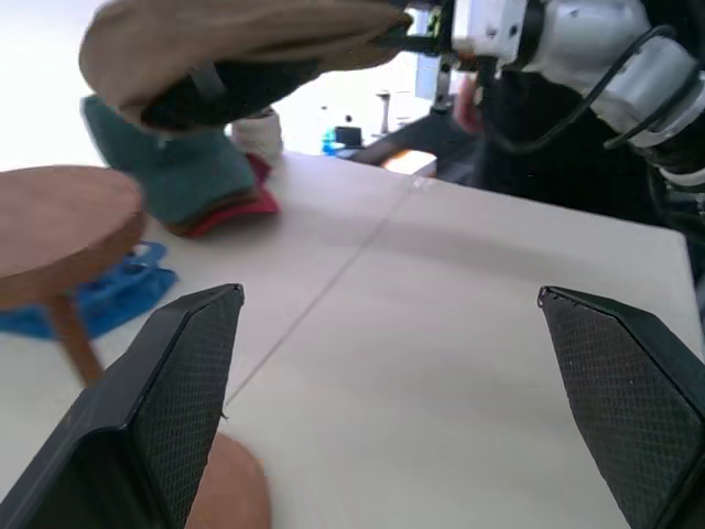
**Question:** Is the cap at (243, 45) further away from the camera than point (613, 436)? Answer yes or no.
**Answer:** yes

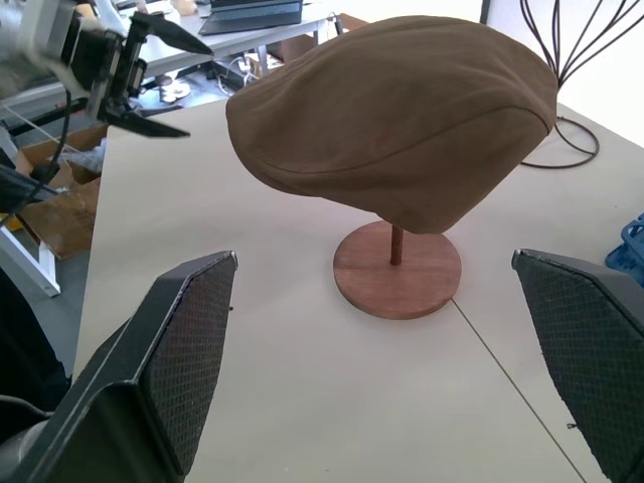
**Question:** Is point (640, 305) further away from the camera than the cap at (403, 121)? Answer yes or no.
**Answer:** no

